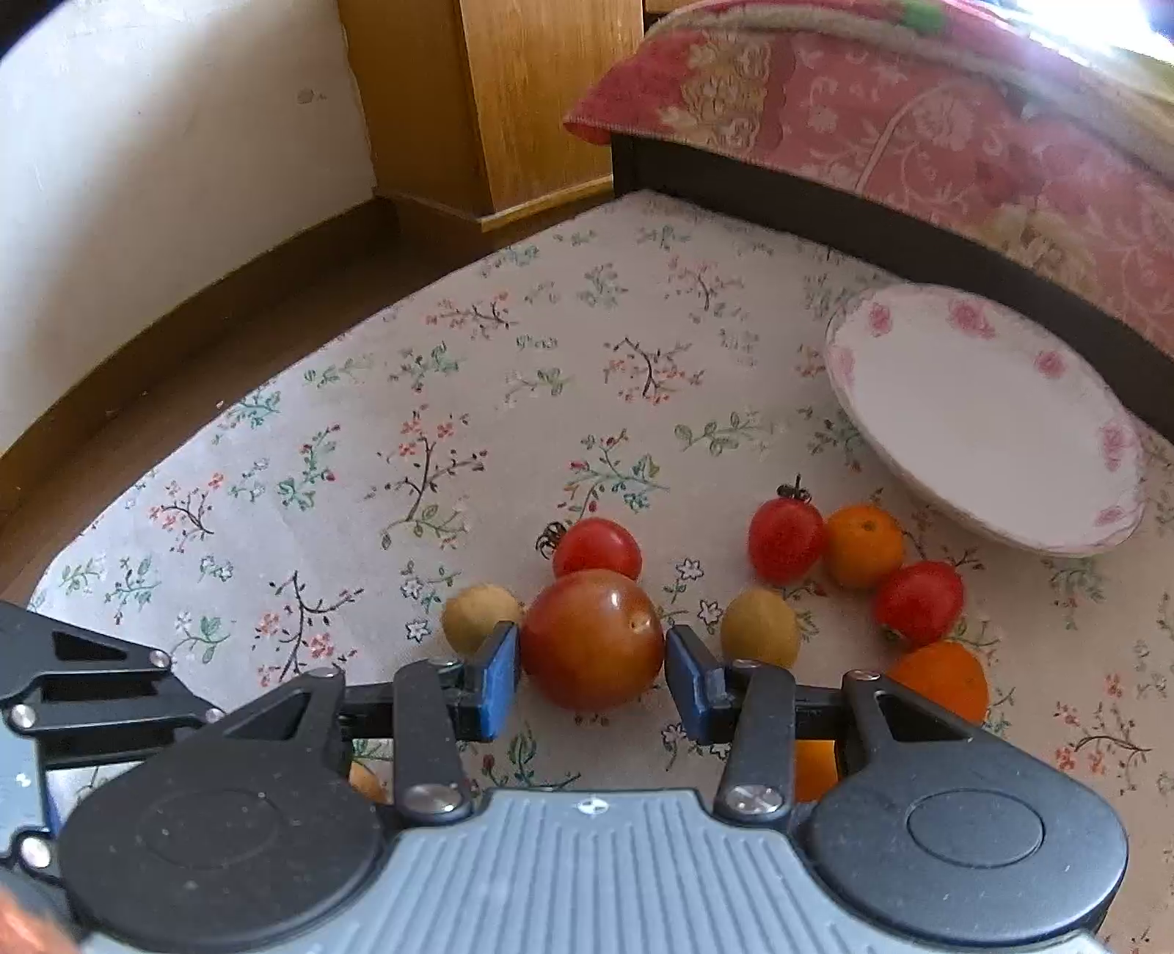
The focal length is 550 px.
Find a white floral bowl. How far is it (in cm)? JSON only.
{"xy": [980, 409], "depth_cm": 22.2}
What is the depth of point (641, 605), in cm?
13.4
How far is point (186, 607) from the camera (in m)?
0.194
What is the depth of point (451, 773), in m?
0.062
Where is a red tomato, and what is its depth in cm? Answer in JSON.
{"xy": [919, 601], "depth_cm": 15.3}
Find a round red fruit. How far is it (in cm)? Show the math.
Pixel: (789, 538)
Edges: (766, 502), (804, 574)
Span in pixels = sqrt((804 - 766)^2 + (574 - 502)^2) = 81 px
Physical span: about 2.8 cm
Depth = focal length * physical span / span in pixels = 550 * 2.8 / 81 = 19.0 cm
